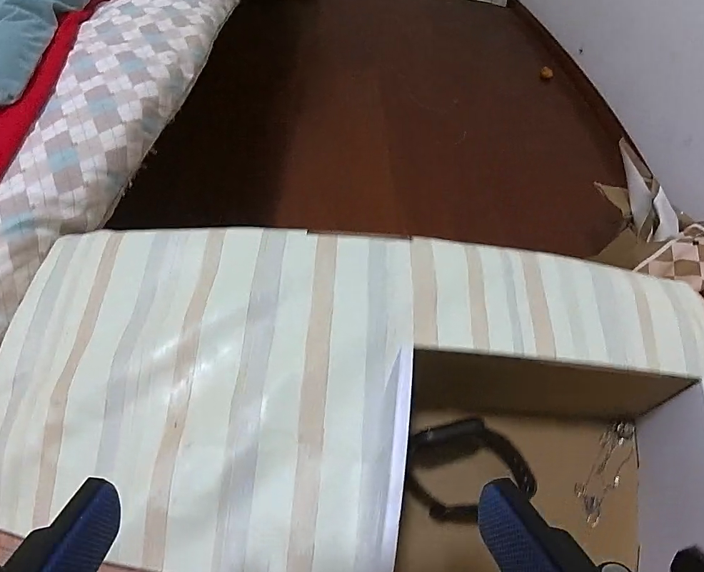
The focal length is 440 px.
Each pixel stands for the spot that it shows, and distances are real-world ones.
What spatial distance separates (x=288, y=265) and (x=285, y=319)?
41 mm

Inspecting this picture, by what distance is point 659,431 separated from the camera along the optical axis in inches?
8.14

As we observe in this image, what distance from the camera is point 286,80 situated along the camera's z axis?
4.013ft

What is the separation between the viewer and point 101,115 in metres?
0.385

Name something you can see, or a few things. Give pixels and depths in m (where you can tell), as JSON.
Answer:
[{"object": "bed", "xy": [7, 105], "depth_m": 0.349}, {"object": "black watch band", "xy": [465, 461]}, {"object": "thin silver necklace", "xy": [604, 473]}]

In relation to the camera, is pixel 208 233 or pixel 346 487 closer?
pixel 346 487

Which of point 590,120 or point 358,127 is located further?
point 590,120

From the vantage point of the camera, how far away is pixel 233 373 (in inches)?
9.57

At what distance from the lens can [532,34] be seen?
161.3 centimetres

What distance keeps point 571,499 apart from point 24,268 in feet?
1.388

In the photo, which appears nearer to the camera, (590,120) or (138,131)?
(138,131)

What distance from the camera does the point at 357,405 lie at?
0.237 metres

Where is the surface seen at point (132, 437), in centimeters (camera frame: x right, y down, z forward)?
(-12.6, 8.5, 21.7)

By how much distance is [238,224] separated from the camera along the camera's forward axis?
888 millimetres

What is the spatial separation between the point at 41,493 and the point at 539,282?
35.6 centimetres

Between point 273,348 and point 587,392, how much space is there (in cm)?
18.1

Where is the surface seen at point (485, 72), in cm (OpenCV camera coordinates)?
(47.0, -73.9, 132.8)

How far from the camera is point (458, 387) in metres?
0.208
